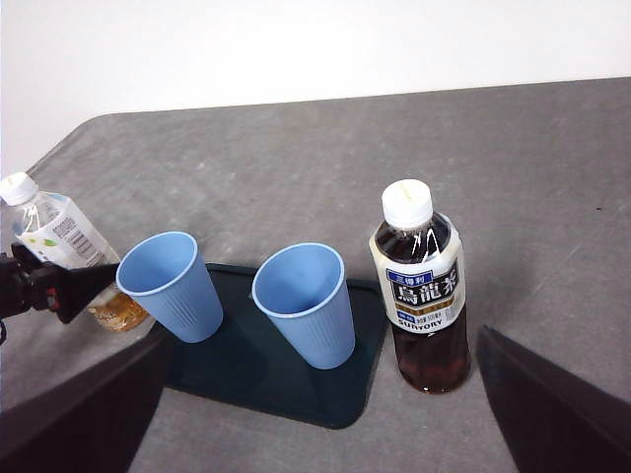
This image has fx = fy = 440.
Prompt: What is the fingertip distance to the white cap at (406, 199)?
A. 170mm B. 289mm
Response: A

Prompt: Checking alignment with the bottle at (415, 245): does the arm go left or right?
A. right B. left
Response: A

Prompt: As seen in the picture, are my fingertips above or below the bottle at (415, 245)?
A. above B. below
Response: B

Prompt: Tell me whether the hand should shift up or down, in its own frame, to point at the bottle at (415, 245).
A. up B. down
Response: B

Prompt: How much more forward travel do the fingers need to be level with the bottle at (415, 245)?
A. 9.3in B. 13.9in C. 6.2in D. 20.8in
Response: C

